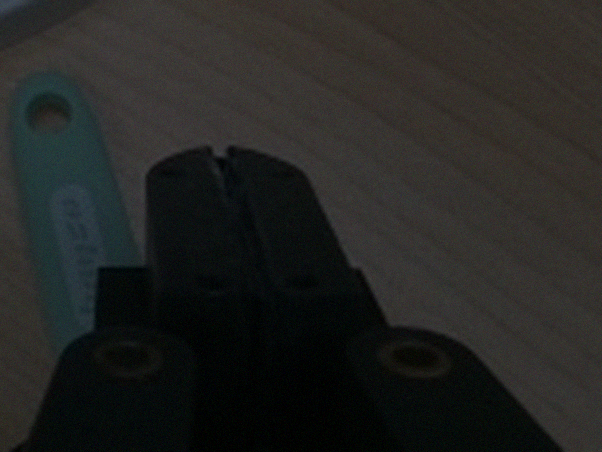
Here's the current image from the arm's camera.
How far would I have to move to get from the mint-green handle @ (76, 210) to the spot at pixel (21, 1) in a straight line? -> 3.8 centimetres
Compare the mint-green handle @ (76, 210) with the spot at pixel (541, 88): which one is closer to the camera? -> The mint-green handle @ (76, 210)
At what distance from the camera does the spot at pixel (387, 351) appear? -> 7.6 centimetres
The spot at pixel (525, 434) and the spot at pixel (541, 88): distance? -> 11.1 centimetres
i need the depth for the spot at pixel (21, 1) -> 14.2 centimetres
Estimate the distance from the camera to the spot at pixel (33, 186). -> 14.0 centimetres
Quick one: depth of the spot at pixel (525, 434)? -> 6.7 centimetres
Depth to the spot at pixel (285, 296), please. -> 7.9 centimetres
